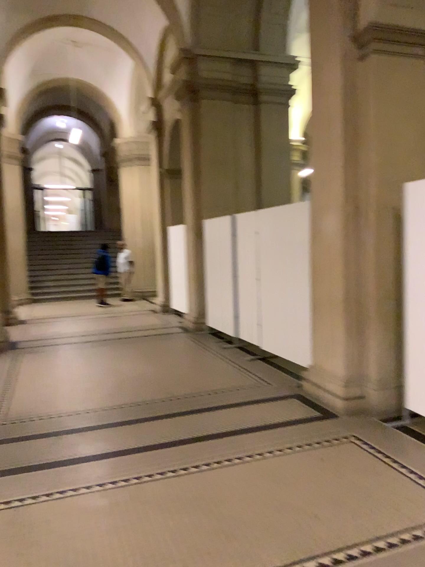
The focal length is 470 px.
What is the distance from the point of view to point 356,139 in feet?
13.2

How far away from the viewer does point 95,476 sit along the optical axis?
311cm

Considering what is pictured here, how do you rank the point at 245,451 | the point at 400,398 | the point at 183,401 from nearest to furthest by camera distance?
1. the point at 245,451
2. the point at 400,398
3. the point at 183,401

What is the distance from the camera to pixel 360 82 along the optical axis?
3904mm

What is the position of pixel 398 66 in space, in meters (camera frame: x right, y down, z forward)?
(1.52, -1.77, 3.87)

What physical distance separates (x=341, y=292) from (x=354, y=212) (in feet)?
2.34

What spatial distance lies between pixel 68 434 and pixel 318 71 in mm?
3740

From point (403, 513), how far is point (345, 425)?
130cm

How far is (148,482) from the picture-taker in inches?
118

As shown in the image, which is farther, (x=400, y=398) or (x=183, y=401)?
(x=183, y=401)

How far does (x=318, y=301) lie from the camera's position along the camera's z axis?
443 centimetres

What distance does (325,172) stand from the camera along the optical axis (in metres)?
4.23

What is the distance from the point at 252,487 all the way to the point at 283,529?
454mm

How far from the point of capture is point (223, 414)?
4203 mm

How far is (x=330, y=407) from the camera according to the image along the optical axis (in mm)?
4172

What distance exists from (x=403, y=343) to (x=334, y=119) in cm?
202

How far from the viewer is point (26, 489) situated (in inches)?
117

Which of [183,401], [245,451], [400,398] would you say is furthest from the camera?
[183,401]

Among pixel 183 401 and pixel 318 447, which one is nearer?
pixel 318 447

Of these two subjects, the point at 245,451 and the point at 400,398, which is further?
the point at 400,398

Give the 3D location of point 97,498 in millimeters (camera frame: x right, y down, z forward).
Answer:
(-698, 1302, 2832)

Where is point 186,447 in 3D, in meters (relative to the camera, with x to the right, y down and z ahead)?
(-0.21, 1.24, 3.53)

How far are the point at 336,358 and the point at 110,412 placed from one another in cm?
213
